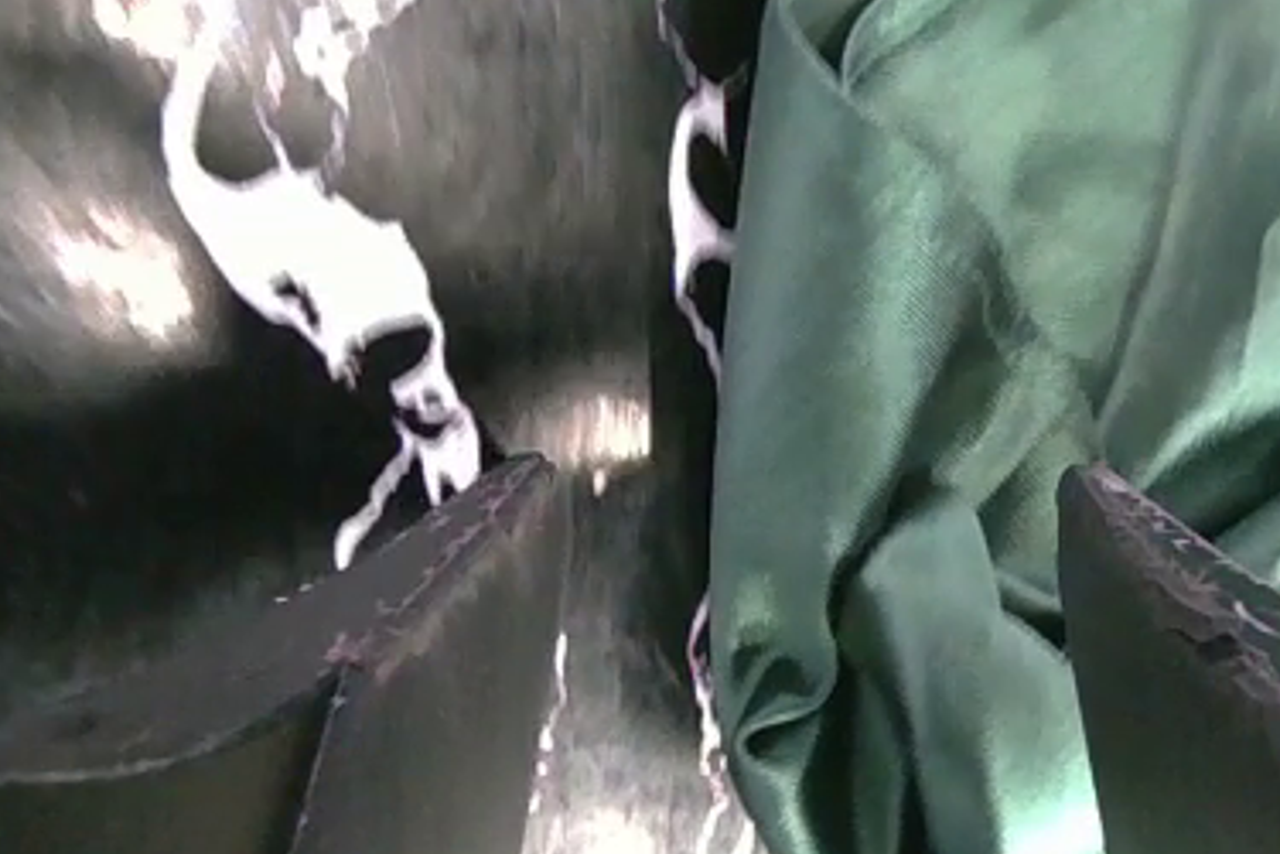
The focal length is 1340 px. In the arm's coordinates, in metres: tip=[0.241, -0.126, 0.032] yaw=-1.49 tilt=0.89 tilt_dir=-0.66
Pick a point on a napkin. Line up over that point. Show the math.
Napkin: pixel (1107, 175)
Going straight down, the gripper lands at: (719, 448)
Error right in the picture ≈ 0.075 m
Error up in the picture ≈ 0.027 m
Picture right, in the arm's axes = (cos(yaw), sin(yaw)) = (cos(-1.49), sin(-1.49)) = (0.081, -0.997)
Picture up, in the arm's axes = (-sin(yaw), cos(yaw)) = (0.997, 0.081)
Move = error right × picture right + error up × picture up = 0.075 × (0.081, -0.997) + 0.027 × (0.997, 0.081) = (0.033, -0.073) m
Target = tip + move = (0.241, -0.126) + (0.033, -0.073) = (0.274, -0.199) m
Length of the move = √(0.033² + (-0.073)²) = 0.080 m
Lined up before the move (within 0.02 m)? 0.080 ≥ 0.02, so no
